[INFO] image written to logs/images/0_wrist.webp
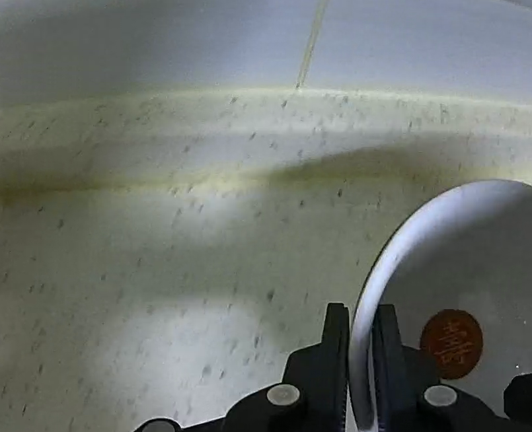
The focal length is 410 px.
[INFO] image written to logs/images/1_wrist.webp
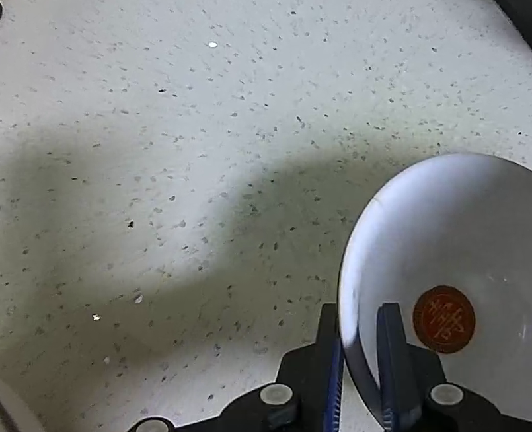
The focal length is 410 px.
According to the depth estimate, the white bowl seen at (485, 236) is 13 centimetres from the camera.
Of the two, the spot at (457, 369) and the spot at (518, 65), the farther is the spot at (518, 65).
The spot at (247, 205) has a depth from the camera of 17 centimetres.
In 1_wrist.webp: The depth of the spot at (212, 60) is 21 centimetres.
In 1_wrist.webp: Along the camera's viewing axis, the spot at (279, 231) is 17 centimetres out.
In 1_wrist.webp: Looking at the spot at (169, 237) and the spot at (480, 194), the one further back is the spot at (169, 237).
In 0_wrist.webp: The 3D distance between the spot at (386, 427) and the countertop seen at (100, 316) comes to 10 centimetres.
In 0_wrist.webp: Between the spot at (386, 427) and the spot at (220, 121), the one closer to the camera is the spot at (386, 427).
